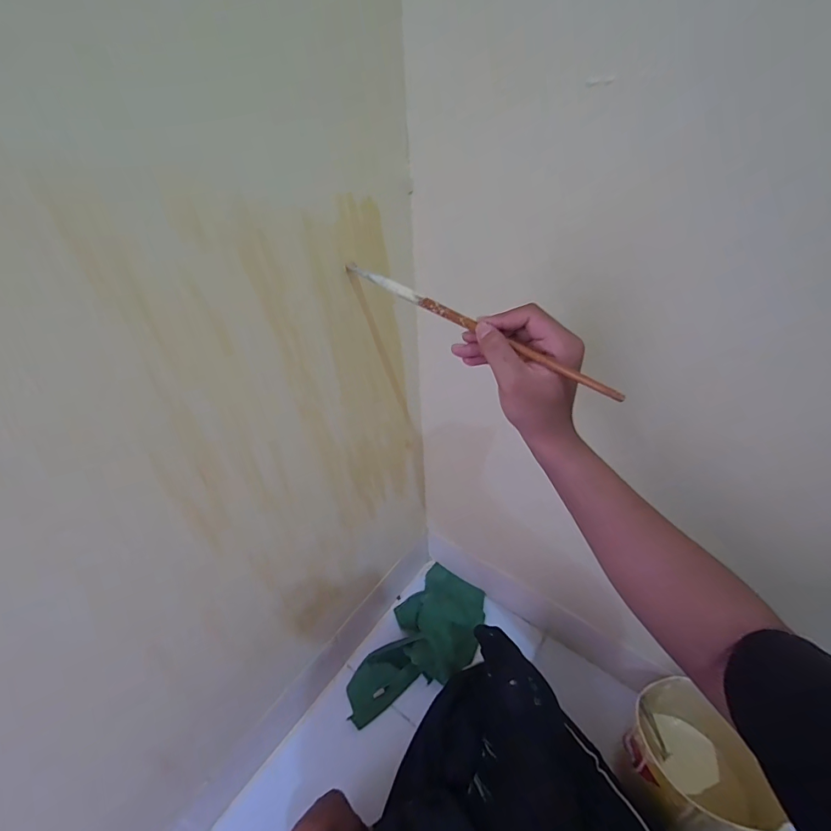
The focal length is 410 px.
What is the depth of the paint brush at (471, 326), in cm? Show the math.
Opposite edges: (346, 265), (623, 401)
Actual size across the line of sight: about 28.1 cm
Apparent size = sqrt((623 - 346)^2 + (401 - 265)^2) = 309 px
Depth = focal length * actual size / apparent size = 410 * 28.1 / 309 = 37.3 cm
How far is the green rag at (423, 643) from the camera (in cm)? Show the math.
Opposite edges: (453, 573), (357, 729)
Actual size across the line of sight: about 32.6 cm
Apparent size = sqrt((453 - 357)^2 + (729 - 573)^2) = 183 px
Depth = focal length * actual size / apparent size = 410 * 32.6 / 183 = 73.0 cm
